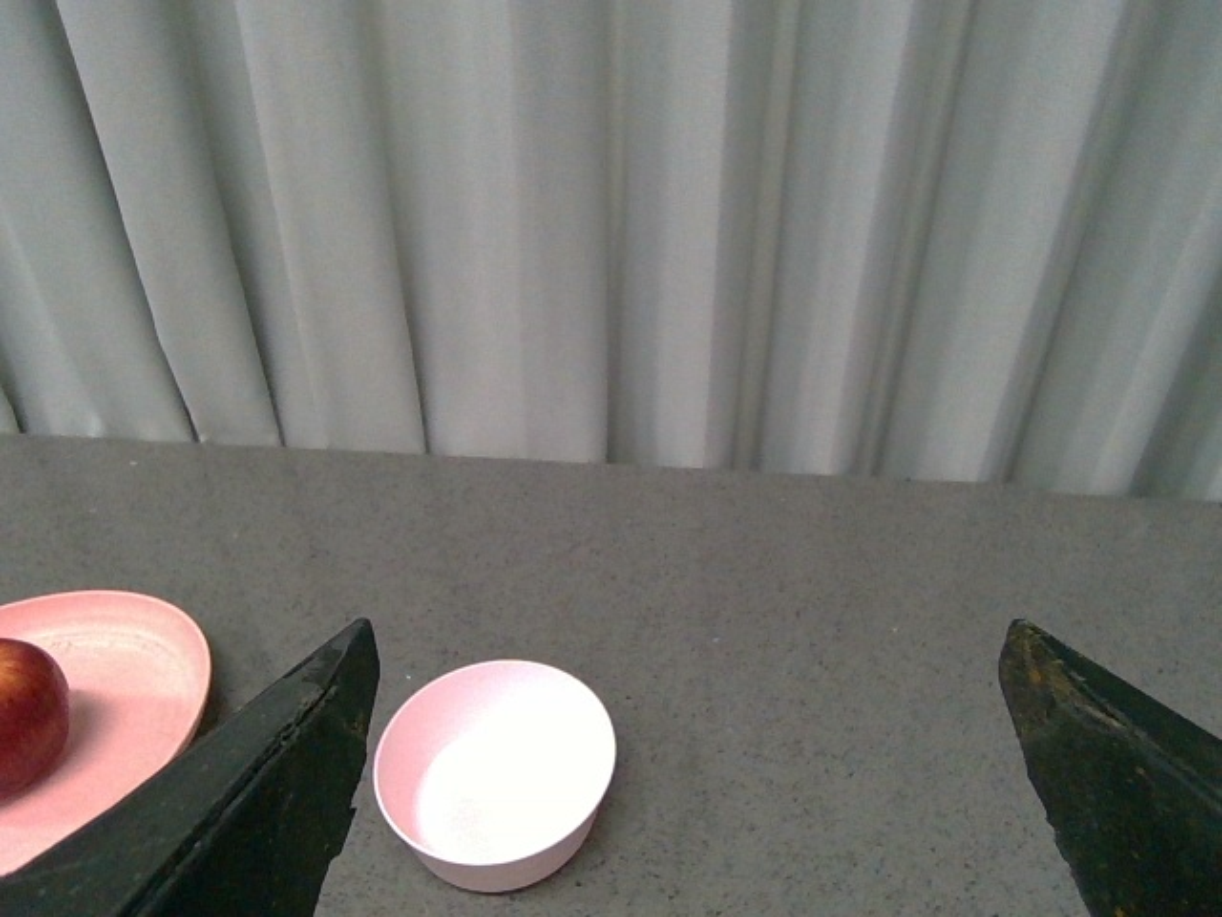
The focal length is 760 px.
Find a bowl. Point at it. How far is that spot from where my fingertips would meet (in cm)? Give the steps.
Where the fingertips would meet: pixel (671, 638), depth ≈ 10.0 cm
Bowl: pixel (493, 763), depth ≈ 43.6 cm
Forward = object depth - fingertip depth = 43.6 - 10.0 = 33.6 cm
Right of the fingertips ≈ -7.6 cm
Down from the fingertips ≈ 14.7 cm
Total distance = sqrt(forward^2 + right^2 + down^2) = sqrt(33.6^2 + (-7.6)^2 + 14.7^2) = 37.5 cm
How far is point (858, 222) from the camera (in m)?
0.615
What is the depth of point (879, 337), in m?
0.681
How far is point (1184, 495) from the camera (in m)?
0.707
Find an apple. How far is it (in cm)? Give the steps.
Location: (31, 677)
Opposite edges: (34, 646), (34, 782)
Size in the image = 782 - 646 = 136 px
Actual size ≈ 7.3 cm
Distance from the camera = focal length * actual size / size in the image = 760 * 7.3 / 136 = 40.8 cm
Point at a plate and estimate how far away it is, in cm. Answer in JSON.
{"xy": [134, 660], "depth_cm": 49.6}
